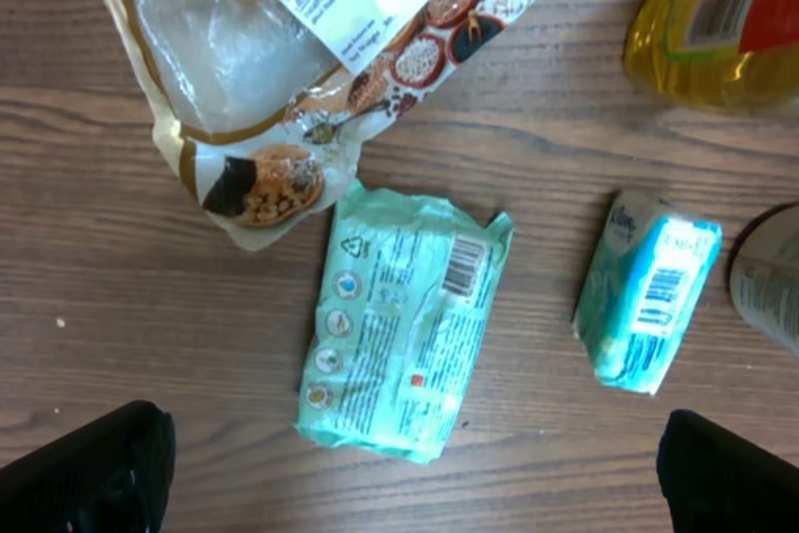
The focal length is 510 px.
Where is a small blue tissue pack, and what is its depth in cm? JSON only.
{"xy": [658, 243], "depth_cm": 18.7}
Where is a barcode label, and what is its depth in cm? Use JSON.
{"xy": [467, 257], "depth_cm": 21.8}
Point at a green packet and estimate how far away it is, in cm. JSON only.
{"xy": [415, 261], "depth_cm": 21.7}
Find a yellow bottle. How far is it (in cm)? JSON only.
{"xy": [760, 39], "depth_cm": 13.5}
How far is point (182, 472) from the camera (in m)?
0.276
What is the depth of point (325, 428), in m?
0.238
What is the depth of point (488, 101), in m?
0.219
